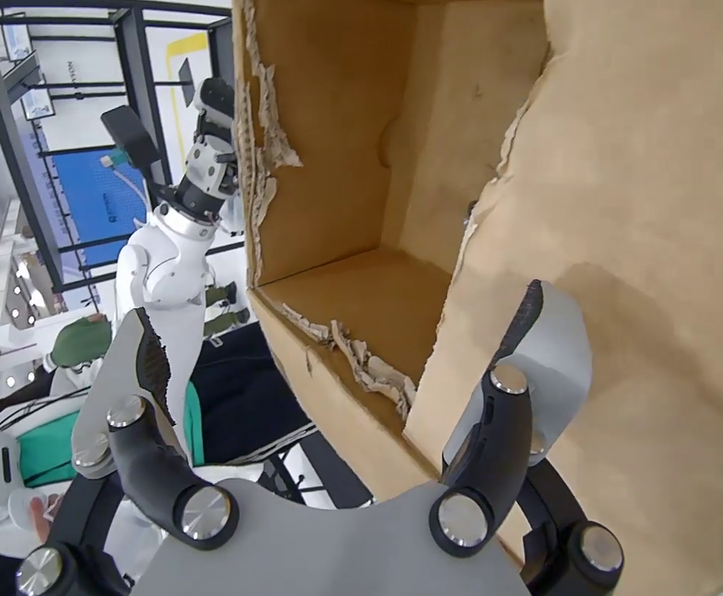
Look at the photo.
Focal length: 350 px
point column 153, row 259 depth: 41.1 centimeters.
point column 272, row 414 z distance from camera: 87.0 centimeters.
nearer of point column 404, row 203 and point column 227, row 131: Point column 404, row 203.
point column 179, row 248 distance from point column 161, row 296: 6.3 centimeters.
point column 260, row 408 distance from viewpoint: 86.4 centimeters.
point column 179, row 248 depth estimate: 41.6 centimeters.
